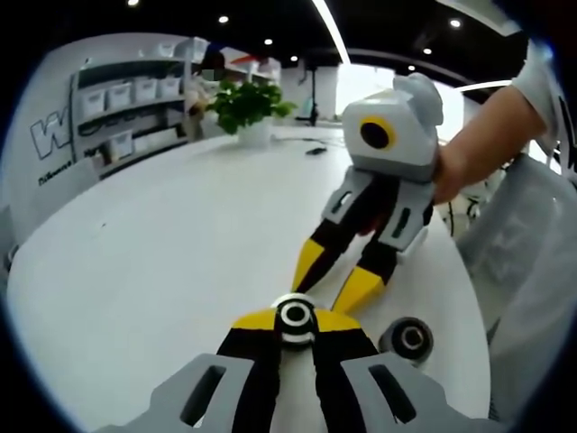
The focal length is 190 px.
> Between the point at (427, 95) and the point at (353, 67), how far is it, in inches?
201.7
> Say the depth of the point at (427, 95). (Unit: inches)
3.5
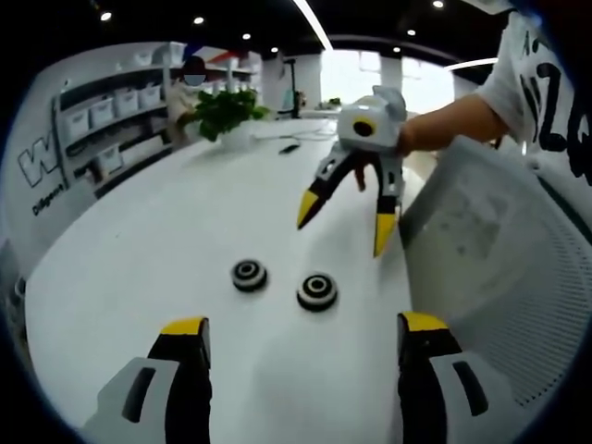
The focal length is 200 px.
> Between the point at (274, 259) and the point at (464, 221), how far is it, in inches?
10.6
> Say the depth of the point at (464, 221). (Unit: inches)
7.7
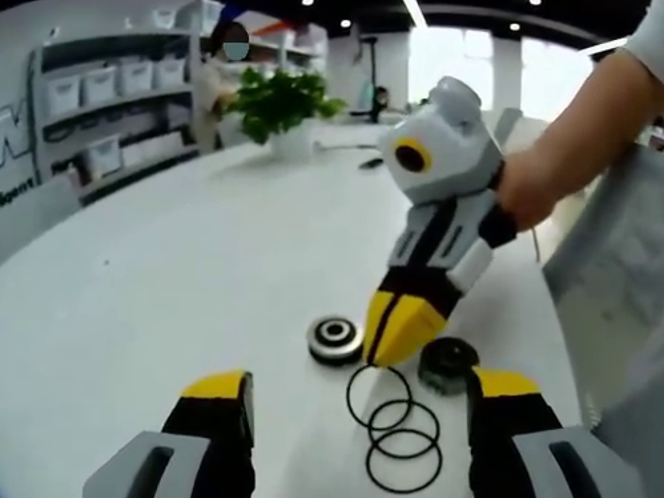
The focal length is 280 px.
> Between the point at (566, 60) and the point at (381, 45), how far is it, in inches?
129.5
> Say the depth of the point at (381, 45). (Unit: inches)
156.1
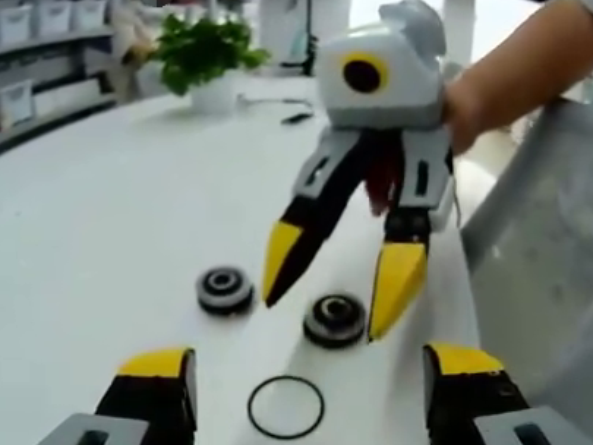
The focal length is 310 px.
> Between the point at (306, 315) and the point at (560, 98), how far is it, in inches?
12.5
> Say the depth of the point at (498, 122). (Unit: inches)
9.2
